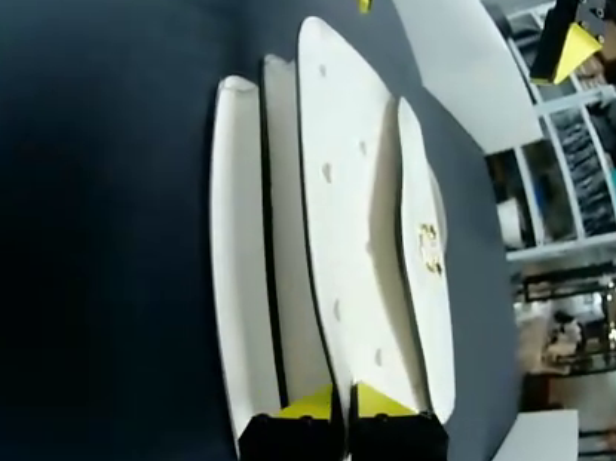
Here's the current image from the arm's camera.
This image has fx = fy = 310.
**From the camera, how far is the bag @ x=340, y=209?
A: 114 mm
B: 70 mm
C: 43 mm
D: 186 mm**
A

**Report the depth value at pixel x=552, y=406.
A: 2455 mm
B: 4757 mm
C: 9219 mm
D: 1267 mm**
A

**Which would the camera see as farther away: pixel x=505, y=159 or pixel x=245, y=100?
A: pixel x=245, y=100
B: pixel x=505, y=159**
B

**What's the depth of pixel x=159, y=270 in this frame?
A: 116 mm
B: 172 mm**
A

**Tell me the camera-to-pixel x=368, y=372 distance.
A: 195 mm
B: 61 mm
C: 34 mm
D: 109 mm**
D

